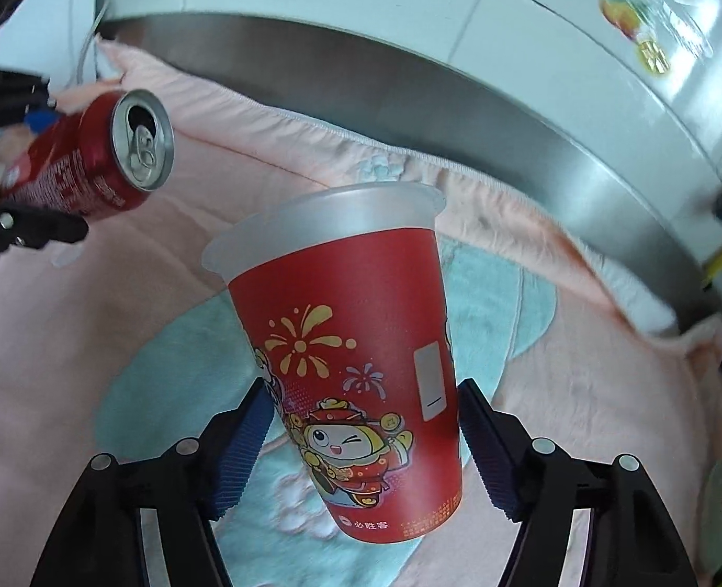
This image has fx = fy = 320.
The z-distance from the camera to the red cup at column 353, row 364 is 83 mm.
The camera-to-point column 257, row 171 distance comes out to 244 mm.
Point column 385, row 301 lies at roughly 85 mm from the camera.
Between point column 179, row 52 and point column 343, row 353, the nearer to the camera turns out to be point column 343, row 353.
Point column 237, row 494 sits 72 mm from the camera.
